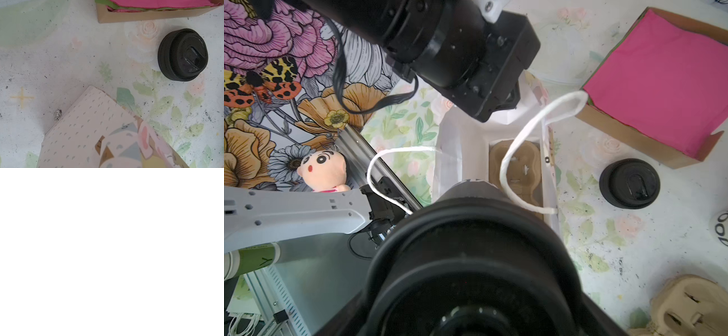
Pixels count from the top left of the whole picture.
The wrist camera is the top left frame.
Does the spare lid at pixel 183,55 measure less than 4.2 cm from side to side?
No
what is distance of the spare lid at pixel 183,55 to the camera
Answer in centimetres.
Roughly 31.0 cm
